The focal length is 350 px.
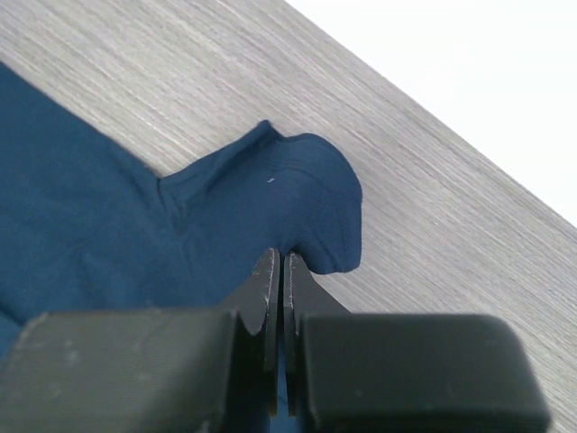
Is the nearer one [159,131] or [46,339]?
[46,339]

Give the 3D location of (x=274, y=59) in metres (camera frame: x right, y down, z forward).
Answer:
(-0.013, -0.133, 0.297)

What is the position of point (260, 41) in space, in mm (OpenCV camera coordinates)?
(-25, -148, 298)

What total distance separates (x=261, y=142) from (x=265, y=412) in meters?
0.228

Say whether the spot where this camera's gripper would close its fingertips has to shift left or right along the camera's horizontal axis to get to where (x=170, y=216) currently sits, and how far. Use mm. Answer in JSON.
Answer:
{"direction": "left", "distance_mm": 89}

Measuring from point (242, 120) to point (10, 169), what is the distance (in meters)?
0.181

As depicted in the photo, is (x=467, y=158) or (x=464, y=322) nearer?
(x=464, y=322)

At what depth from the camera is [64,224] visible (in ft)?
0.870

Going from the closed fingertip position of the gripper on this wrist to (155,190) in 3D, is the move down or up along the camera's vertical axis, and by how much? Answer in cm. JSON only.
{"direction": "up", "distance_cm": 3.8}

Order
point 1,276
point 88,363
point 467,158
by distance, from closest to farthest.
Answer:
1. point 88,363
2. point 1,276
3. point 467,158

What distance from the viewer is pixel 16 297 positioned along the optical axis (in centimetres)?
25.6

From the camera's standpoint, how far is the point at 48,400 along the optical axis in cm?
3.0

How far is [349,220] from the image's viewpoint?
26.3cm

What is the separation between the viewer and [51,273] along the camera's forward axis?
0.260m

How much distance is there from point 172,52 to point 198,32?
29 millimetres

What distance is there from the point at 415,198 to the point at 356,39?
0.148m

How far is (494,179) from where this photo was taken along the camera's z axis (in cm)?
30.2

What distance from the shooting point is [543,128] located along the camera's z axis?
311 mm

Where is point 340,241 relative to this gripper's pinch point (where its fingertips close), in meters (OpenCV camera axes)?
(0.040, 0.001, 0.111)

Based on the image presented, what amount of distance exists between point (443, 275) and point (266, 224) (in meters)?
0.151

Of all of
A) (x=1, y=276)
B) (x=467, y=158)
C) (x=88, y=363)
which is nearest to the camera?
(x=88, y=363)

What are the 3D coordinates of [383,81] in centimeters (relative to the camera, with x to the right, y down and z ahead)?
(8.1, -11.6, 30.4)

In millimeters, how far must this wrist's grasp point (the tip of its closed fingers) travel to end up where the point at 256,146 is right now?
153

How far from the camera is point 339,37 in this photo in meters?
0.304

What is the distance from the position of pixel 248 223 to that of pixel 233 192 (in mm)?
27

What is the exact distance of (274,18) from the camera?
0.302m

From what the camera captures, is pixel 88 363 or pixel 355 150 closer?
pixel 88 363
